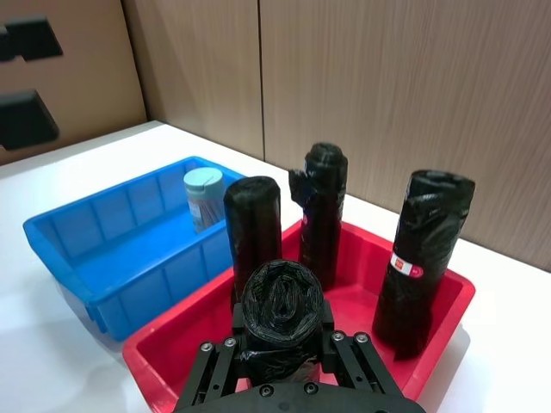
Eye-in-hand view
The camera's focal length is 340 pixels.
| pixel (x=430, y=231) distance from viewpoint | 249 mm |
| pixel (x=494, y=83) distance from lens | 354 mm |
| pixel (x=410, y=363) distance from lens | 300 mm |
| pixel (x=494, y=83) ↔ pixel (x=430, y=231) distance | 217 mm |
